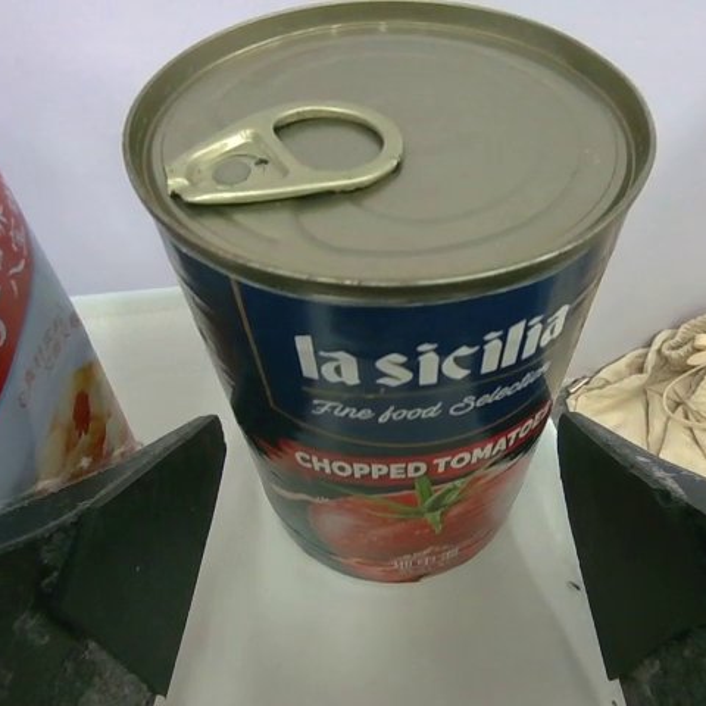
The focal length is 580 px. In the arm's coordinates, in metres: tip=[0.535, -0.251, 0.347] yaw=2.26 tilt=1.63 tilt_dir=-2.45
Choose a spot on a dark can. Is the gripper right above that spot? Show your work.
Dark can: pixel (390, 190)
Going straight down, the gripper lands at: (388, 426)
Gap right in the picture: about -0.005 m
Gap up in the picture: about -0.018 m (measured parallel to the ground, though from here the point appears above the landing spot)
Picture right, in the arm's axes = (cos(yaw), sin(yaw)) = (cos(2.26), sin(2.26)) = (-0.636, 0.772)
Picture up, in the arm's axes = (-sin(yaw), cos(yaw)) = (-0.772, -0.636)
Move = gap right * picture right + gap up * picture up = -0.005 * (-0.636, 0.772) + (-0.018) * (-0.772, -0.636) = (0.017, 0.008) m
Goal = tip + move = (0.535, -0.251) + (0.017, 0.008) = (0.552, -0.243) m
Length of the move = sqrt(0.017^2 + 0.008^2) = 0.019 m
Lined up (within 0.02 m)? 0.019 < 0.02, so yes
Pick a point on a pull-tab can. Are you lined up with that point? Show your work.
Pull-tab can: pixel (21, 415)
Going straight down, the gripper lands at: (388, 426)
Gap right in the picture: about -0.066 m
Gap up in the picture: about -0.028 m
Picture right, in the arm's axes = (cos(yaw), sin(yaw)) = (cos(2.26), sin(2.26)) = (-0.636, 0.772)
Picture up, in the arm's axes = (-sin(yaw), cos(yaw)) = (-0.772, -0.636)
Move = gap right * picture right + gap up * picture up = -0.066 * (-0.636, 0.772) + (-0.028) * (-0.772, -0.636) = (0.064, -0.033) m
Goal = tip + move = (0.535, -0.251) + (0.064, -0.033) = (0.599, -0.284) m
Length of the move = sqrt(0.064^2 + (-0.033)^2) = 0.072 m
Lined up (within 0.02 m)? 0.072 >= 0.02, so no
